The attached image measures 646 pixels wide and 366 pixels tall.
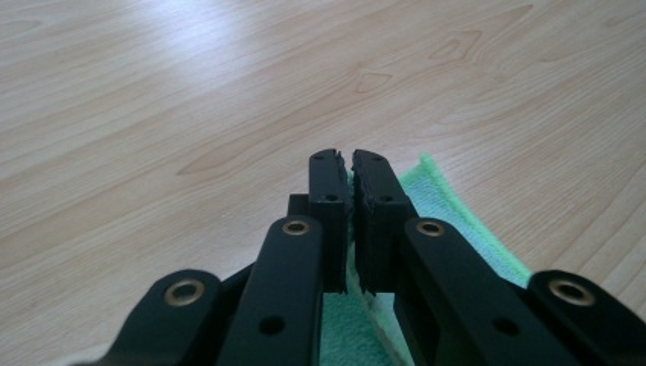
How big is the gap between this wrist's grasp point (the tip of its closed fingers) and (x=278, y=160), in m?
0.091

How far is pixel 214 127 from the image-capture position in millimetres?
202

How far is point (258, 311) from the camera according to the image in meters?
0.054

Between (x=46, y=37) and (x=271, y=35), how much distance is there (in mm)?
156

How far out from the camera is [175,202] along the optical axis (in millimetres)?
177

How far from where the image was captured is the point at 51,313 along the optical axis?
14.7 centimetres

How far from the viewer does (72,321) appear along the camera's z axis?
0.146m

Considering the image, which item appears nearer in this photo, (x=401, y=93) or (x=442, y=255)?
(x=442, y=255)

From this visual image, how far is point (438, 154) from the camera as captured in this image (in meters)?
0.204

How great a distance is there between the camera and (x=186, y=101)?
210mm

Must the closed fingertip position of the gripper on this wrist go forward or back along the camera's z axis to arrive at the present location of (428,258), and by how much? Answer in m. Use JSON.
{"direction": "back", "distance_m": 0.044}

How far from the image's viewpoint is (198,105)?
20.9 cm

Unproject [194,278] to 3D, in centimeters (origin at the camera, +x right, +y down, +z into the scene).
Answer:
(-2.5, 1.9, 6.4)

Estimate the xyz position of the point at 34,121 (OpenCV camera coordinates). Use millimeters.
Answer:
(-172, -37, 195)

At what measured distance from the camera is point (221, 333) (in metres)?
0.061

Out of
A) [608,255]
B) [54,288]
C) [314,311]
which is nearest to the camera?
[314,311]

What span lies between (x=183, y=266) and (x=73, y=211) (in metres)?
0.067

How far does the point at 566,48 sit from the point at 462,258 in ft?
0.949

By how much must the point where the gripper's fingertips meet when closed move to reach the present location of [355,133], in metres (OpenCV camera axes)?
(0.011, -0.033, 0.096)

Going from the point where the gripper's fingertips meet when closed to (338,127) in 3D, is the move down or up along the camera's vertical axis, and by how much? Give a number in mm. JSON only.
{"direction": "up", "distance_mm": 37}

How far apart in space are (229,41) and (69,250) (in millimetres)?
167

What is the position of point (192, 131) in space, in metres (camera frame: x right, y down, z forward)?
(-0.079, -0.031, 0.200)

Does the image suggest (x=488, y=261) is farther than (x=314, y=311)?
Yes

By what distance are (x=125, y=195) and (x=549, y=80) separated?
296 mm

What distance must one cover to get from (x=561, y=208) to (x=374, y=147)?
115mm

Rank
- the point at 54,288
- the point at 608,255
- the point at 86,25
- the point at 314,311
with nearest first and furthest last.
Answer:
1. the point at 314,311
2. the point at 54,288
3. the point at 608,255
4. the point at 86,25

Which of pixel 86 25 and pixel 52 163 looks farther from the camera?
pixel 86 25
